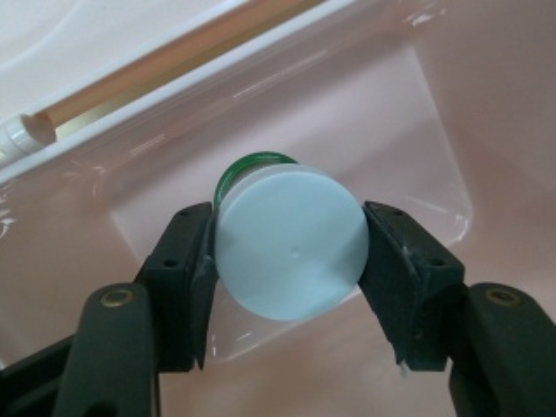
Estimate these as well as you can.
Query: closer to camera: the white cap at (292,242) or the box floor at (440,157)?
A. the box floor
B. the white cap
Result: B
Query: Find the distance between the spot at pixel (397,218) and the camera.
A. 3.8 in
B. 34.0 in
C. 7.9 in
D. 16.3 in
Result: A
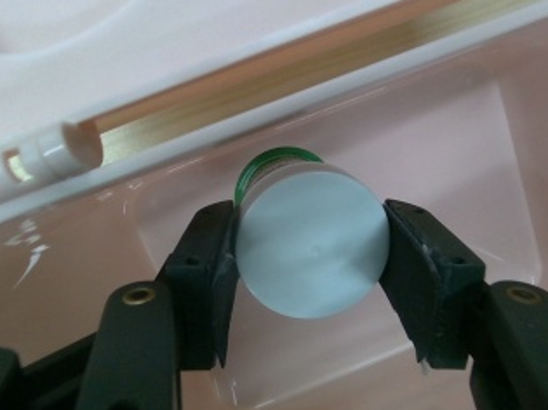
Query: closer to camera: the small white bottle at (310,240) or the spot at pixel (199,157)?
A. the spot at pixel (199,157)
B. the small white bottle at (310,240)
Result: B
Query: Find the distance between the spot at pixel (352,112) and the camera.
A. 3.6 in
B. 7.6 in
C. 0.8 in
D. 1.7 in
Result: B
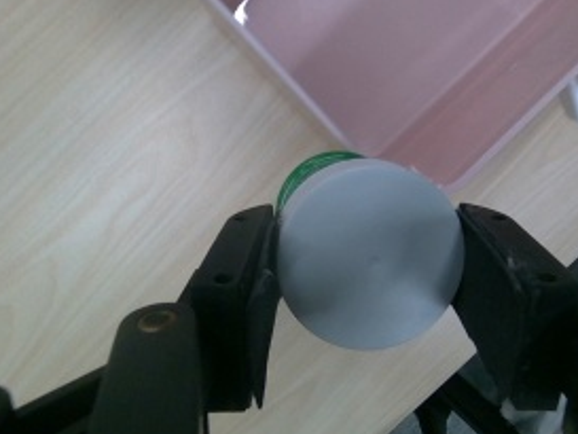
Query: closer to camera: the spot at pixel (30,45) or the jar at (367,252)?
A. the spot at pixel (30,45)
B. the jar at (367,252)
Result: B
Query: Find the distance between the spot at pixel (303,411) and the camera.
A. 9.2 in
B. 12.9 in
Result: B
